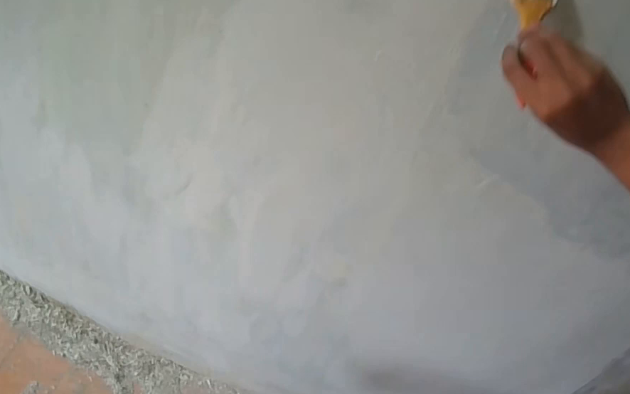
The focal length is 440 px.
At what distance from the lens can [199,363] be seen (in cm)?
101.9

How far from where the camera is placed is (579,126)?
298 millimetres

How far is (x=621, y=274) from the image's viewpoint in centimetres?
55.7

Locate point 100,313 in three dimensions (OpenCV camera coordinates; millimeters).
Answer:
(-570, 299, 1021)

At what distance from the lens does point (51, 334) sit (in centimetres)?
98.0

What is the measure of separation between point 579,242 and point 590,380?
44.6 centimetres

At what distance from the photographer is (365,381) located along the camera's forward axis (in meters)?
0.902

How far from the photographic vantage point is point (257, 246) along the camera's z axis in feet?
2.313

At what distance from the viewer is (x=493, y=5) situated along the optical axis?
0.397 metres

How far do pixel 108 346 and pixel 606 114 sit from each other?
1.176 meters

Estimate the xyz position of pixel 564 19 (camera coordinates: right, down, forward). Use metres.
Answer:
(0.259, -0.191, 0.380)

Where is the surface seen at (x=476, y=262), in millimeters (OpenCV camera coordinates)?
(238, 96, 611)

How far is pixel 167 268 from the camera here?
80.6cm

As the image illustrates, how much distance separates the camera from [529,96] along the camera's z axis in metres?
0.303
